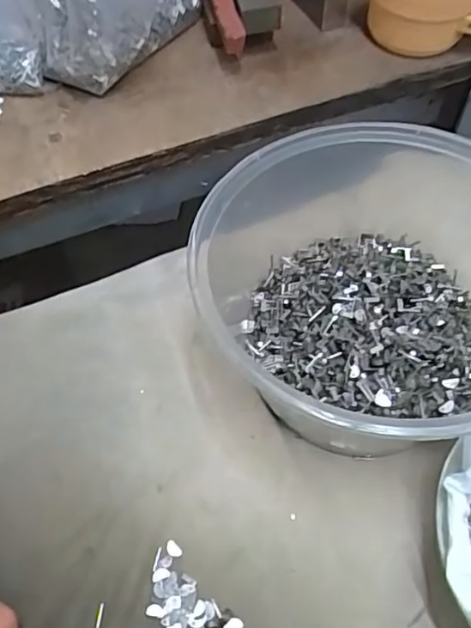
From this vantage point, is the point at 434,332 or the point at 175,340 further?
the point at 175,340

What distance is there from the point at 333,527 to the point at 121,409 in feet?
0.33

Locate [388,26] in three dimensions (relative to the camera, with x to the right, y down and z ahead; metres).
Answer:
(0.088, -0.166, 0.337)

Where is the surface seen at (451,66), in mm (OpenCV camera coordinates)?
(127, -145, 343)

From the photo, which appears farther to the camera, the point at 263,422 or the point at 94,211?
the point at 94,211

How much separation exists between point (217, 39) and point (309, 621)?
32.0cm

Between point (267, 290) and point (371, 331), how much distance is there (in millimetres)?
54

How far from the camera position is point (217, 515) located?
0.761 feet

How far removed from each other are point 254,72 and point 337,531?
0.850 ft

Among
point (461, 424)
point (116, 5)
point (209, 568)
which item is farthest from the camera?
point (116, 5)

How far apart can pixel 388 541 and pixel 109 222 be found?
24.5 cm

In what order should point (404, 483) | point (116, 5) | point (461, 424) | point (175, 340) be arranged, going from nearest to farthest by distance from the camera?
1. point (461, 424)
2. point (404, 483)
3. point (175, 340)
4. point (116, 5)

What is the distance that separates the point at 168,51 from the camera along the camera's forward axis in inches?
14.21

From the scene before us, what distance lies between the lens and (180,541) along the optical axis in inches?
8.93

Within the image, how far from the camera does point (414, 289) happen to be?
0.26m

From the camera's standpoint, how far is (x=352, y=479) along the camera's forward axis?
0.25 meters

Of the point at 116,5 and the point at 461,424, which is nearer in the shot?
the point at 461,424

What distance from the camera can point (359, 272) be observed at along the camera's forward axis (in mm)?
263

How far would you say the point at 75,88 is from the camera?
340mm

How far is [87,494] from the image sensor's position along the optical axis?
9.29 inches

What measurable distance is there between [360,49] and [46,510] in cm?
31.1

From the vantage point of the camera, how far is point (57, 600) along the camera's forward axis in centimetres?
21.5

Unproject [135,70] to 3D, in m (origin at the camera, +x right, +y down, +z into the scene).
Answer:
(-0.061, -0.149, 0.352)
